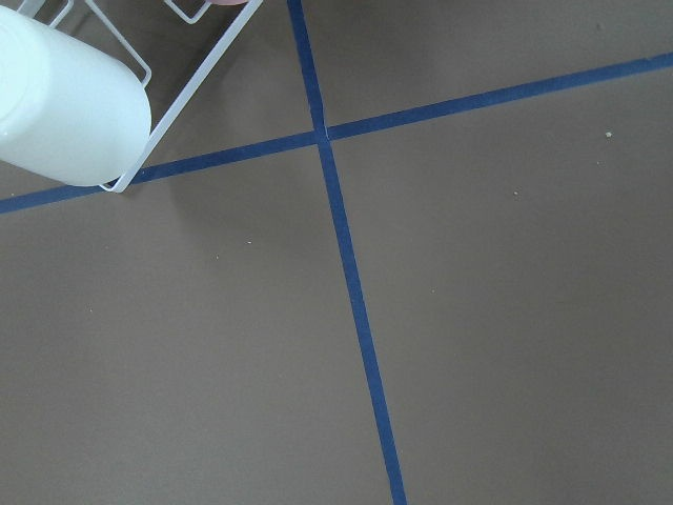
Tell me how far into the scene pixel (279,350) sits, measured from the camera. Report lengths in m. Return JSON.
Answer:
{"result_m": 0.358}
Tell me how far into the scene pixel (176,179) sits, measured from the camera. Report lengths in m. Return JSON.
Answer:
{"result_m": 0.355}
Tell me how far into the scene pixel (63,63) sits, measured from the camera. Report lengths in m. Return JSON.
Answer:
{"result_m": 0.206}
